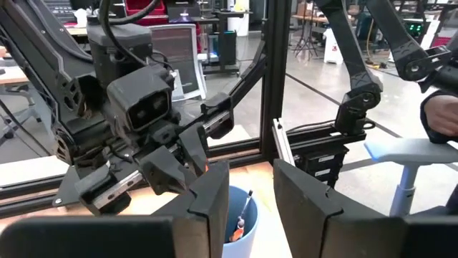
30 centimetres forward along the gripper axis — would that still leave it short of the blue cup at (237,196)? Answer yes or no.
No.

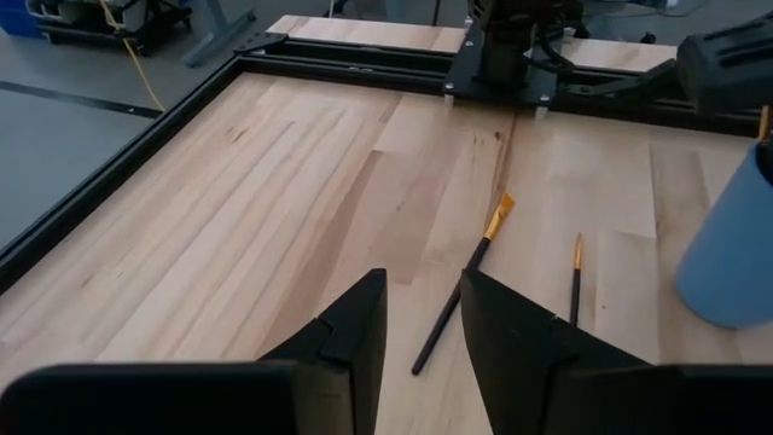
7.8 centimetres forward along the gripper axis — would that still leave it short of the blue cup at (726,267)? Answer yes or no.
Yes.

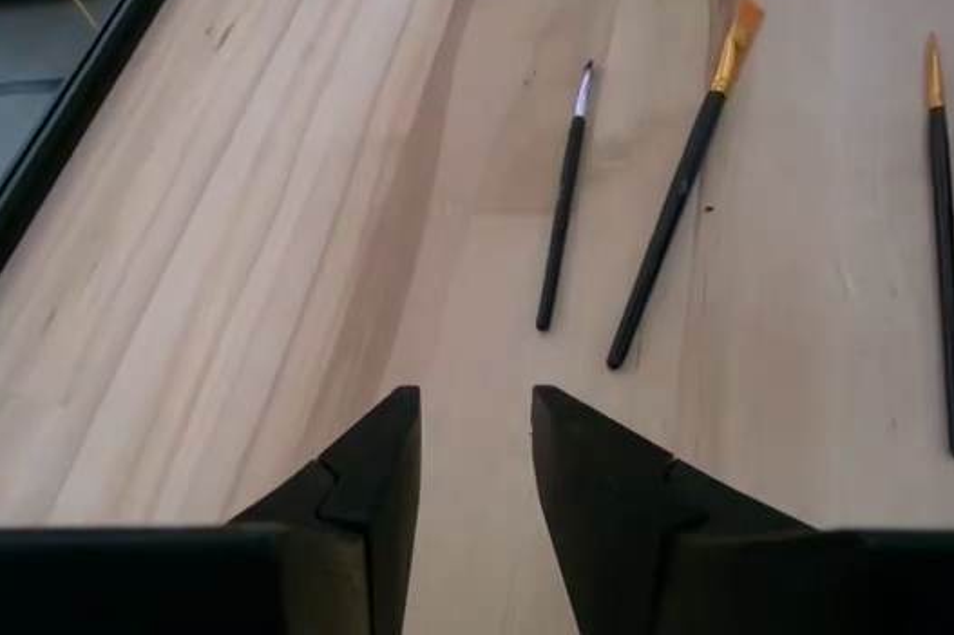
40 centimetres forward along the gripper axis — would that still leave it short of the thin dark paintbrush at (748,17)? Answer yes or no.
No.

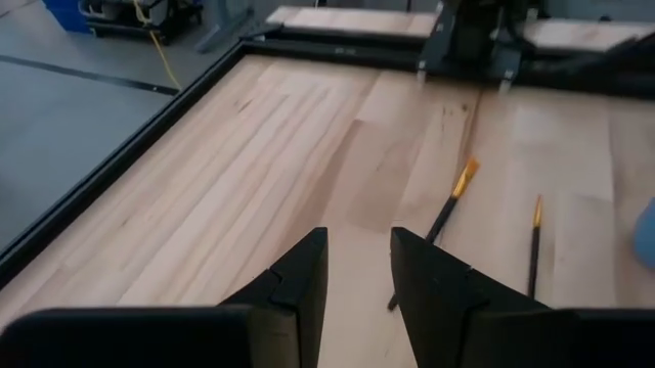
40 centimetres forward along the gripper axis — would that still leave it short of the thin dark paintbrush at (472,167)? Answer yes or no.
No.

